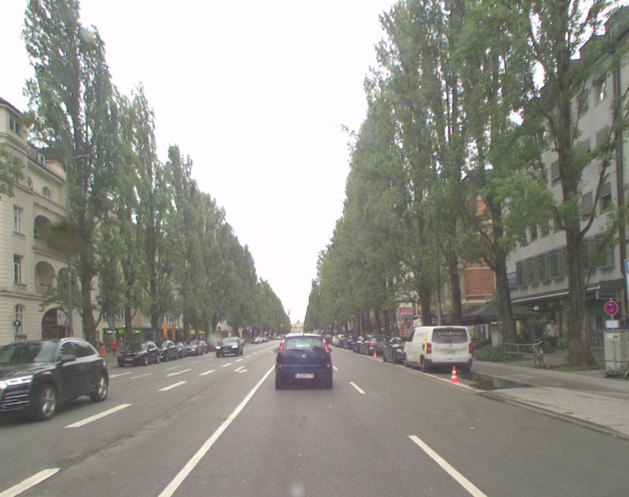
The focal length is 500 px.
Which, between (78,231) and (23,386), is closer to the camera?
(23,386)

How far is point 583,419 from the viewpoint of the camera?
323 inches

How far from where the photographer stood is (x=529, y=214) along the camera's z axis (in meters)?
17.7

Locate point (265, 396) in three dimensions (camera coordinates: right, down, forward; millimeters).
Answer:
(-1252, 3651, 11910)

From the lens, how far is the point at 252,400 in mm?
11291

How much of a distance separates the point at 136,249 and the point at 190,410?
141ft

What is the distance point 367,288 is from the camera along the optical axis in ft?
201

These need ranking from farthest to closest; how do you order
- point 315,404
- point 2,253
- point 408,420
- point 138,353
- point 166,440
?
point 2,253, point 138,353, point 315,404, point 408,420, point 166,440

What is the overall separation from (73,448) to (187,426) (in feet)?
6.50

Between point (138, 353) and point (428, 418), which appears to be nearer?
point (428, 418)

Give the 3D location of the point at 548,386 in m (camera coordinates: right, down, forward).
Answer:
(6.33, 3.70, 13.28)

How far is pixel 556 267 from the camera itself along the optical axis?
33846mm

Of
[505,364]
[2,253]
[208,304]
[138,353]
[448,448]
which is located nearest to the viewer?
[448,448]

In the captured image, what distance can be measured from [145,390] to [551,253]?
1143 inches

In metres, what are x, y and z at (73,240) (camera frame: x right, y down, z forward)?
(-19.37, -0.55, 39.63)

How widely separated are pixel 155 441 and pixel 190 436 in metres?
0.55

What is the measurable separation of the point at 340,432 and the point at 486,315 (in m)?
25.2

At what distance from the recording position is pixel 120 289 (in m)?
38.6

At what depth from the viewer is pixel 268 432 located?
24.2 ft

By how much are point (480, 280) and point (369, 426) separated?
46204 mm

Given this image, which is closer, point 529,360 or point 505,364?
point 505,364

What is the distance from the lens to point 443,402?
1067 centimetres

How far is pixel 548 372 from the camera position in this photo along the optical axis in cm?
1701
